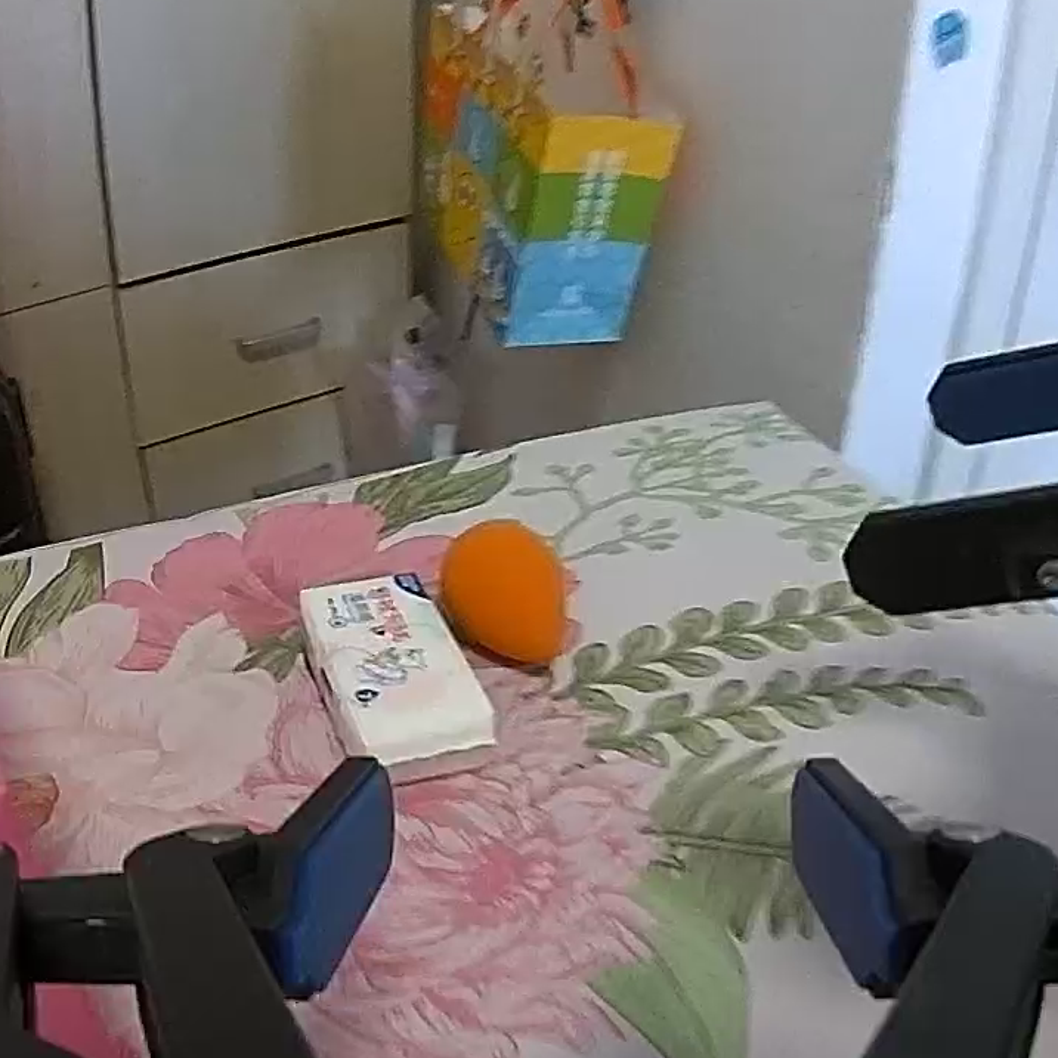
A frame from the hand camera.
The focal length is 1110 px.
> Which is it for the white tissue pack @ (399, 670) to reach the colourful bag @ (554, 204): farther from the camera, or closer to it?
farther
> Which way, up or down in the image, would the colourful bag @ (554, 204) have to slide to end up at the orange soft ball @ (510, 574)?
down
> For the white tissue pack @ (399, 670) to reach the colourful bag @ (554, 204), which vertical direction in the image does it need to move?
up
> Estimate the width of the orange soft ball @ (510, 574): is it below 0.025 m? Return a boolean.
False
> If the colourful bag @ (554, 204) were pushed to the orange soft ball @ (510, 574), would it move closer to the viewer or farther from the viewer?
closer
